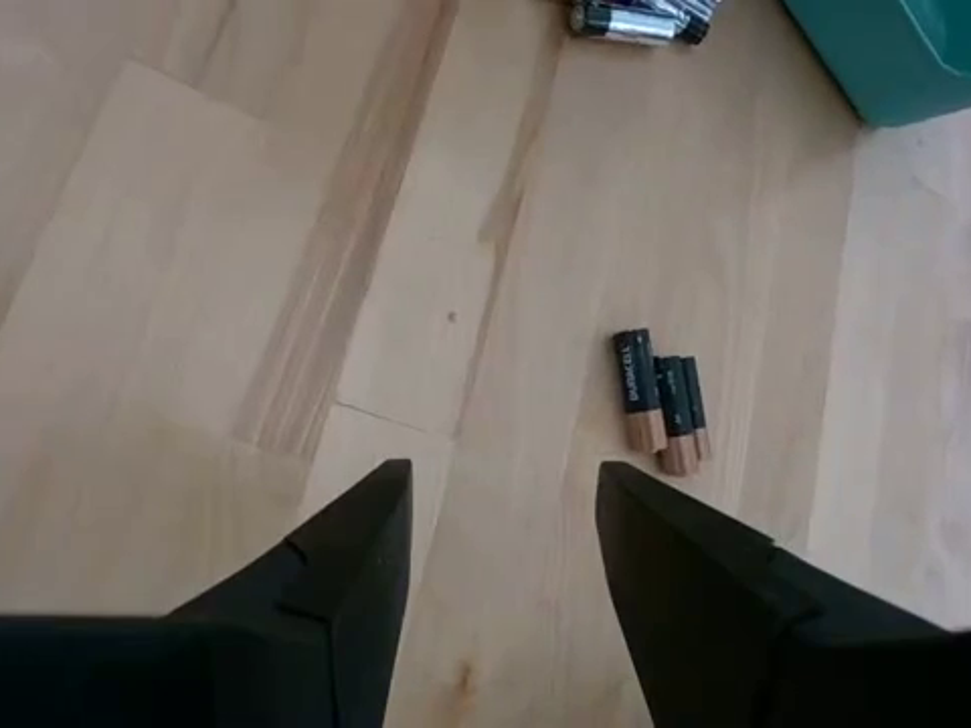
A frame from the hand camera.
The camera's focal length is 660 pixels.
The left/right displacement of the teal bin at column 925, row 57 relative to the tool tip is 21.3cm to the right.
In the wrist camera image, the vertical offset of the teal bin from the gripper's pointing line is 8.5cm up.
